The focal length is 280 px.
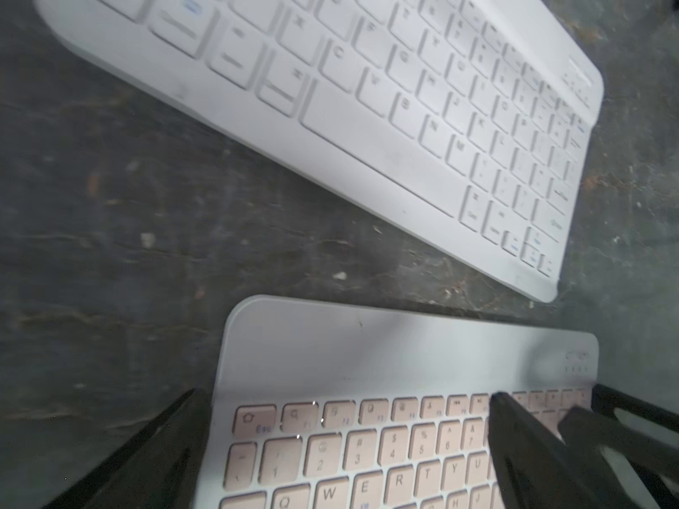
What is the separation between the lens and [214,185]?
10.3cm

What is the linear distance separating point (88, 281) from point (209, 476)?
2.85 inches

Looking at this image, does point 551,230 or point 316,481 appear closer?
point 316,481

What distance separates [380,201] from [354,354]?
0.063 metres

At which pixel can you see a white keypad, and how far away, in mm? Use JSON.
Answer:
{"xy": [377, 110], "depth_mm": 123}

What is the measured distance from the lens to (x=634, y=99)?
226mm

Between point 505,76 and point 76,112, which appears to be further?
point 505,76

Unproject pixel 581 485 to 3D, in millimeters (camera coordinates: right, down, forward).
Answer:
(51, 46, 60)

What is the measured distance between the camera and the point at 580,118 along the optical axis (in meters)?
0.179

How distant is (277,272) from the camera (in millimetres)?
113

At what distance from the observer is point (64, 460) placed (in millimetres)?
89

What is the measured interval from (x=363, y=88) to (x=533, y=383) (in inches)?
7.28

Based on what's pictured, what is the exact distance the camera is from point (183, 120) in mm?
99

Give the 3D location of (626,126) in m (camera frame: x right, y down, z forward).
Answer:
(0.233, -0.097, 0.221)

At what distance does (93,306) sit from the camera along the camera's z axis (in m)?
0.091

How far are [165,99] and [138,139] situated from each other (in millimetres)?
15

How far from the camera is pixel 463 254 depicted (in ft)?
0.461

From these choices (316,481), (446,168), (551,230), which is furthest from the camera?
(551,230)
